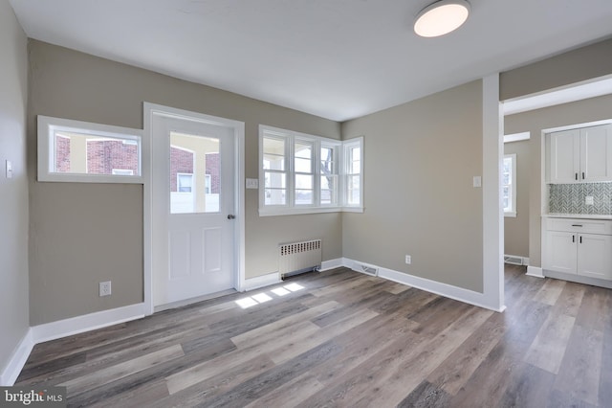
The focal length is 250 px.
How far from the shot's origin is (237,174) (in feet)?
11.0

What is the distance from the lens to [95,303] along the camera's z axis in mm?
2422

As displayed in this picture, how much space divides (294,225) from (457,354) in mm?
2556

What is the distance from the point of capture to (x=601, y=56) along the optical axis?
7.21ft

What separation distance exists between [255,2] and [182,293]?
9.85 feet

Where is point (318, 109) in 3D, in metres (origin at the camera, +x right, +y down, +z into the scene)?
(0.20, -1.47, 3.95)

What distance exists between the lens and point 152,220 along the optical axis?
2.80 metres

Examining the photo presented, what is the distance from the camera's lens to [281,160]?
3.90m

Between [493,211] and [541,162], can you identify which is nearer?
[493,211]

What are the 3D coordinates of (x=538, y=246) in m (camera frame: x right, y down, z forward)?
(3.59, 0.66, 3.91)

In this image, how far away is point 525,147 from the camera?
4.60m

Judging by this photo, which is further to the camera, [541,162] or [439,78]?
[541,162]

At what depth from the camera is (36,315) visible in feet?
7.11

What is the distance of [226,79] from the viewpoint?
2924mm

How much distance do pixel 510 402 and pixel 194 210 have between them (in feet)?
10.7

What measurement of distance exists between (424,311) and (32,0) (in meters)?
4.24

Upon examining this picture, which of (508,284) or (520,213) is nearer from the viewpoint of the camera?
(508,284)

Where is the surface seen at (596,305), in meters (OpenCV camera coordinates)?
(3.30, 1.15, 2.88)

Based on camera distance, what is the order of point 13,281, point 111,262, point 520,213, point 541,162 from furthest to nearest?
point 520,213 → point 541,162 → point 111,262 → point 13,281

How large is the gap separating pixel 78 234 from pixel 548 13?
13.9 ft

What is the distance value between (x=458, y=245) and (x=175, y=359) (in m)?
3.20

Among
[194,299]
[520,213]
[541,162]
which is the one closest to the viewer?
[194,299]

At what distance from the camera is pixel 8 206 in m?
1.74
